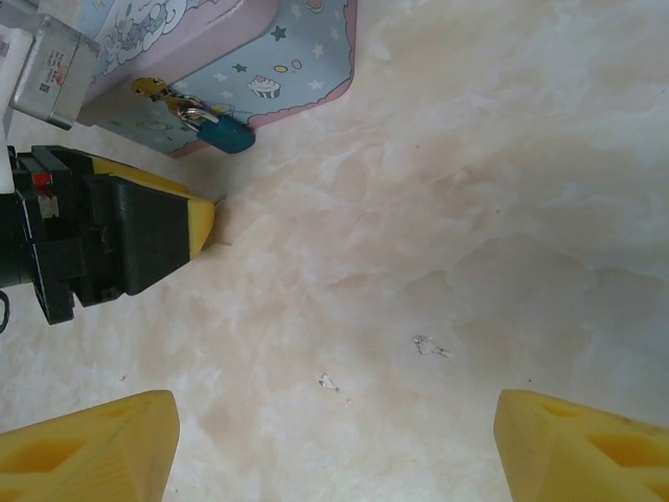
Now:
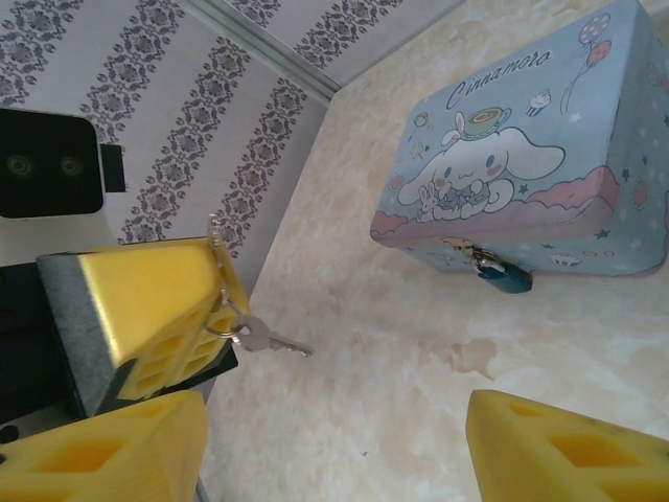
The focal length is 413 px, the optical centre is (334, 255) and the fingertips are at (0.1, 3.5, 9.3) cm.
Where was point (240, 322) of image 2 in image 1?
out of view
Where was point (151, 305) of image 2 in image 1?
out of view
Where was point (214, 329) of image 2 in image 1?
out of view
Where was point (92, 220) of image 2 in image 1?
out of view
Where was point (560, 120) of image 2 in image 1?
out of view
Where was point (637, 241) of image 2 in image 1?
[319, 46]
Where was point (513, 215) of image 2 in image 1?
[188, 26]
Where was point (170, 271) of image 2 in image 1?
out of view
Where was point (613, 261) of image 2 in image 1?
[305, 78]
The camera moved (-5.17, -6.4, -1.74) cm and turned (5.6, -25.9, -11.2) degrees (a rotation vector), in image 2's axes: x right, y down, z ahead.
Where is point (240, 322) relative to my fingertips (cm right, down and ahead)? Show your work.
In image 1: out of view, so can't triangulate
Depth by eye ≈ 14.1 cm
Right of the camera = (x − centre x) × depth ÷ focal length = (240 − 334) × 14.1 ÷ 413 = -3.2 cm
Down from the camera = (y − centre y) × depth ÷ focal length = (322 − 255) × 14.1 ÷ 413 = 2.3 cm
Offset = (right, down, depth) − fingertips = (-3.2, 2.3, 14.1) − (0.1, 3.5, 9.3) = (-3.3, -1.2, 4.8) cm
Would closing now pinch that exact spot? no
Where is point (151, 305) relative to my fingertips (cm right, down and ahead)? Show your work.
In image 1: out of view, so can't triangulate
Depth by eye ≈ 11.6 cm
Right of the camera = (x − centre x) × depth ÷ focal length = (151 − 334) × 11.6 ÷ 413 = -5.1 cm
Down from the camera = (y − centre y) × depth ÷ focal length = (305 − 255) × 11.6 ÷ 413 = 1.4 cm
Offset = (right, down, depth) − fingertips = (-5.1, 1.4, 11.6) − (0.1, 3.5, 9.3) = (-5.2, -2.1, 2.3) cm
Would closing now pinch that exact spot? no
